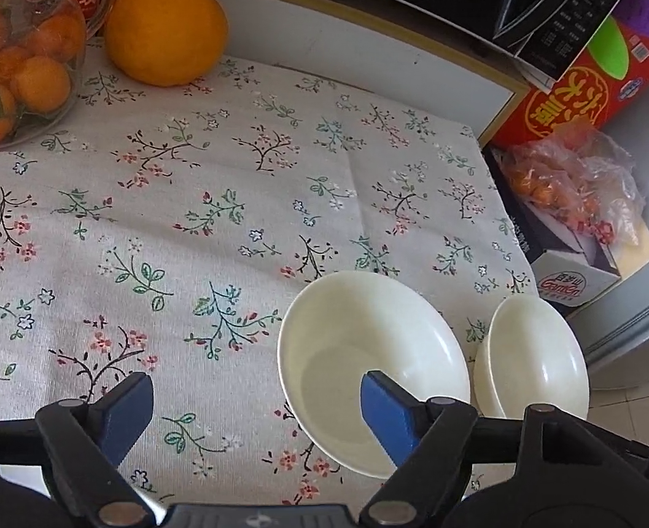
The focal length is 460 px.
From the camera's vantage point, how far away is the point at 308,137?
14.83 inches

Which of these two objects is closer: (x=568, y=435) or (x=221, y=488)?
(x=568, y=435)

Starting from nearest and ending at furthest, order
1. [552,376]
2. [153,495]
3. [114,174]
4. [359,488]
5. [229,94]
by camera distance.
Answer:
[153,495], [359,488], [114,174], [552,376], [229,94]

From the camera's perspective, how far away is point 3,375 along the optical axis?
17.7cm

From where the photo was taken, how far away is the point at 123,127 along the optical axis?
0.961 feet

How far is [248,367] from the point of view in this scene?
241 mm

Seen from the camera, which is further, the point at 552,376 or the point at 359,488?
the point at 552,376

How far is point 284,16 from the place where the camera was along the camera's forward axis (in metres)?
0.400

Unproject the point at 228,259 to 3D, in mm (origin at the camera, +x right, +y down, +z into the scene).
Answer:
(-57, -3, 268)

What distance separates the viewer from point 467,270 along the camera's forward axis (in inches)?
14.55

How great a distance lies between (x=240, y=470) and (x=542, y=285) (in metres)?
0.619

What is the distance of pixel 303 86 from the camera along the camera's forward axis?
416 mm

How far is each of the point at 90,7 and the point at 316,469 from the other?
0.376m

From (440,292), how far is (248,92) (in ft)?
0.761

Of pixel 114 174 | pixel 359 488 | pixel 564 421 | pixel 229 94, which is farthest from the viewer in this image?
pixel 229 94

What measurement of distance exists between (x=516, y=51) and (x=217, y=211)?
1.152 ft

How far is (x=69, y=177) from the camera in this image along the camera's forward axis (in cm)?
25.1

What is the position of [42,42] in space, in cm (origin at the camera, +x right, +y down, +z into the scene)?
(-17.5, -14.6, 22.8)

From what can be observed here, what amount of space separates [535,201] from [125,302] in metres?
0.615

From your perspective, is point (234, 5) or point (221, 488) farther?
point (234, 5)

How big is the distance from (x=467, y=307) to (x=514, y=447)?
0.869 feet

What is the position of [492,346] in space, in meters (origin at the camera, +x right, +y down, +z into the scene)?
(0.117, 0.055, 0.299)

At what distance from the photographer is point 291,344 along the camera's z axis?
23.0 centimetres
